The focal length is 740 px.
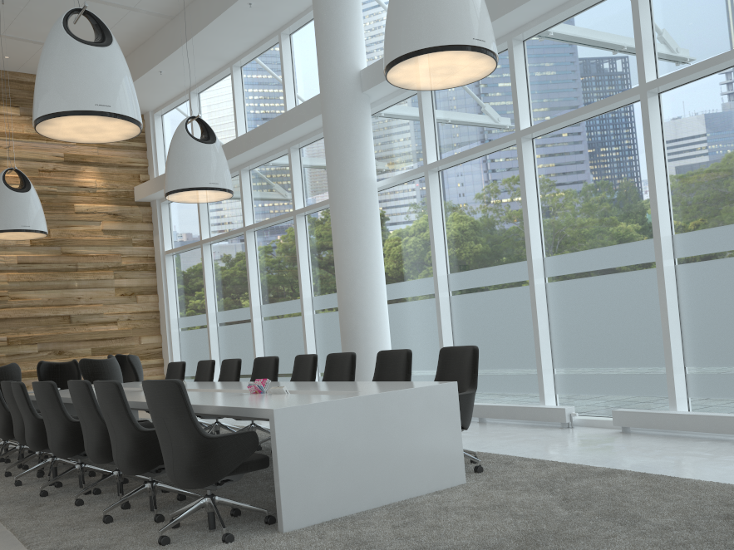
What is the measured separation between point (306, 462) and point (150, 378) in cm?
1161

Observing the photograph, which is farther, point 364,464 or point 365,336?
point 365,336

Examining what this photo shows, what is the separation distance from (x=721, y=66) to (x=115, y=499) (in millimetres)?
6080

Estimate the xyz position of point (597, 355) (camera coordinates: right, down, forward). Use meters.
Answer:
(2.36, 0.82, 7.47)

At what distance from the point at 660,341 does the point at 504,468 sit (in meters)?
2.31

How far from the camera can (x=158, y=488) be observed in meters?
5.13

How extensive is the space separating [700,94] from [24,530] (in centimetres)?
639

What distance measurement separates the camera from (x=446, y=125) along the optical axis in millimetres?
9316

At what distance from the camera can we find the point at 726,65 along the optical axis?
6.22 m

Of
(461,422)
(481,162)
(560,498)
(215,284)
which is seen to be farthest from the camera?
(215,284)

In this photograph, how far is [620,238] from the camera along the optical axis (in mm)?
7225

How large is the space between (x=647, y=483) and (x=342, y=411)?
6.66 feet

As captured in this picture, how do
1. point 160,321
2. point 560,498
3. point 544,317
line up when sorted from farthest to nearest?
point 160,321 > point 544,317 > point 560,498

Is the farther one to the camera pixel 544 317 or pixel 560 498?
pixel 544 317

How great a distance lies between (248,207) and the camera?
13.2m

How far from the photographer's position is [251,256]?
13105 millimetres

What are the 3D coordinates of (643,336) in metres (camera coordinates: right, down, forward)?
(2.67, 0.59, 7.01)

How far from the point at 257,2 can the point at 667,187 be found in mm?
6981

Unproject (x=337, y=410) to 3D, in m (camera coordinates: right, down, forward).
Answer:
(-0.19, 0.85, 4.57)

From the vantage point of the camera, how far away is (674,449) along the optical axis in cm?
576

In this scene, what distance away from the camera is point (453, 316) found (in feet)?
30.4

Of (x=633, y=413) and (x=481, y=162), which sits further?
(x=481, y=162)

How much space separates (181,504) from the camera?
17.4ft
